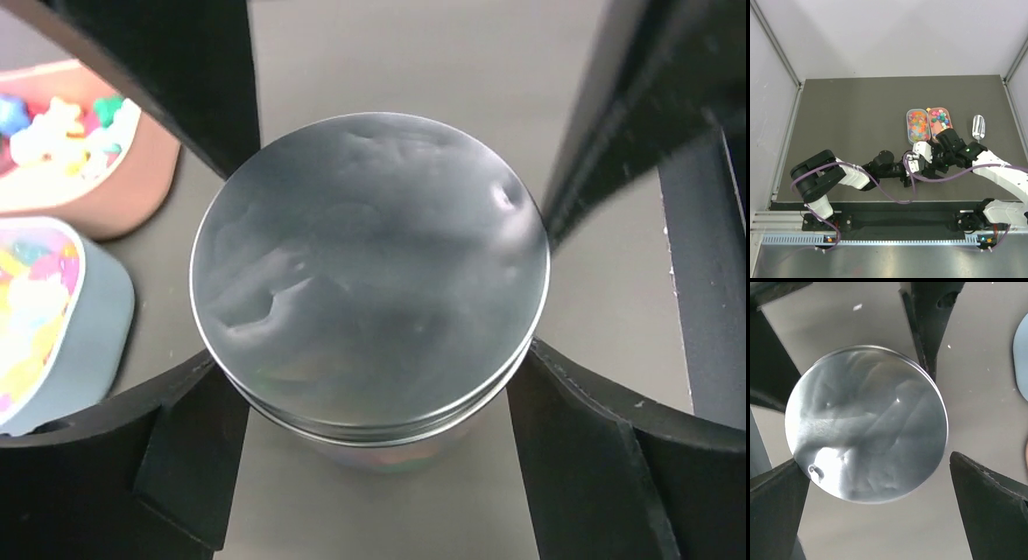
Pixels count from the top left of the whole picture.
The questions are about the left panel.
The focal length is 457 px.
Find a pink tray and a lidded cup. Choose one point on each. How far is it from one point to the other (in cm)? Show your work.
Pink tray: at (135, 187), depth ≈ 24.0 cm
Lidded cup: at (371, 269), depth ≈ 10.0 cm
Offset across the image ≈ 13.6 cm
Depth offset = 24.0 − 10.0 = 14.0 cm
Straight-line distance = √(offset across the image² + depth offset²) = √(13.6² + 14.0²) = 19.5 cm
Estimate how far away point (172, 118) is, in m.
0.112
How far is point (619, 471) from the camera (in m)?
0.075
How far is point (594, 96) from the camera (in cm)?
7.3
